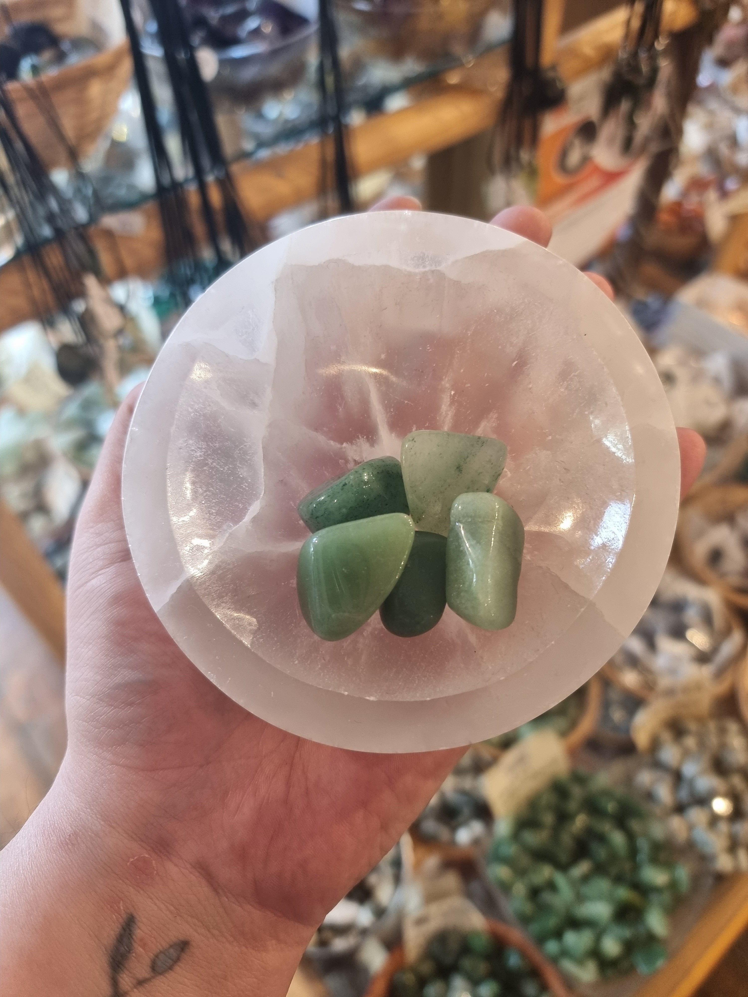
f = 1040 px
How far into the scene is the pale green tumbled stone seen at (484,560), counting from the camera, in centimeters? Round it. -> 19
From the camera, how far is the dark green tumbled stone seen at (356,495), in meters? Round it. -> 0.20
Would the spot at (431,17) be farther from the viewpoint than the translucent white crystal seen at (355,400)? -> yes
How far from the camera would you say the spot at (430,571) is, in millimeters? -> 196
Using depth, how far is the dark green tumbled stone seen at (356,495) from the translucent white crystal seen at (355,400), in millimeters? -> 29
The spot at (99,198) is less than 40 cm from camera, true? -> yes
